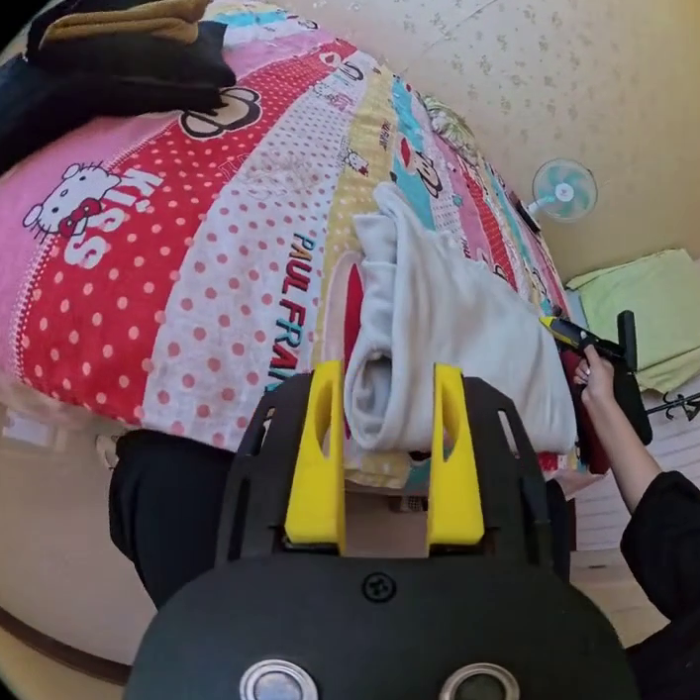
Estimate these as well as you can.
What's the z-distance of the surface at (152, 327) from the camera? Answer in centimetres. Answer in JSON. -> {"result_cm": 15.1}
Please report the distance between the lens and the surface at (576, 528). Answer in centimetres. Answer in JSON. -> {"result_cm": 143.9}
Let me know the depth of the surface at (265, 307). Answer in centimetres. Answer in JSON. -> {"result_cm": 19.9}
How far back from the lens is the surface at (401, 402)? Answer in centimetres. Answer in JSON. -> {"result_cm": 20.5}
